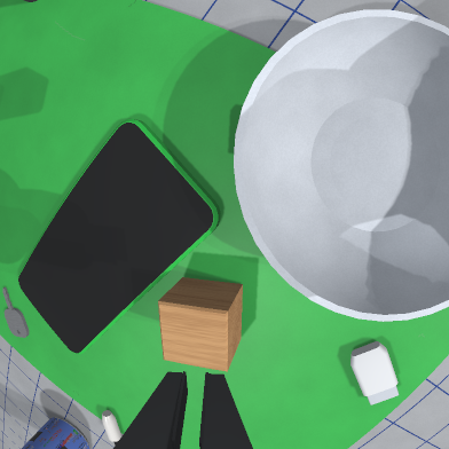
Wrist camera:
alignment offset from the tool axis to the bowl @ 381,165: 8.1 cm to the right, then 6.3 cm up
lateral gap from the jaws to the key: 17.2 cm to the left
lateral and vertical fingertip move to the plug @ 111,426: 8.8 cm to the left, then 13.8 cm down
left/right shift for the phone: 5.3 cm to the left
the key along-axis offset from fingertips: 11.6 cm
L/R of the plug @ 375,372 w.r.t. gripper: right
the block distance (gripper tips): 4.8 cm
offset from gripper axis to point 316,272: 4.7 cm to the right, then 2.0 cm up
